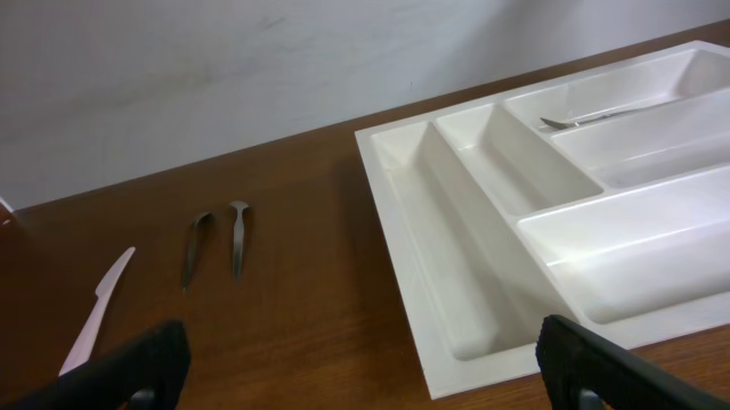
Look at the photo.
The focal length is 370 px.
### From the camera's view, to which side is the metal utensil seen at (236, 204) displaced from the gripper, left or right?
left

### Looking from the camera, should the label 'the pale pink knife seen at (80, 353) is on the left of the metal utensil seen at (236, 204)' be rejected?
no

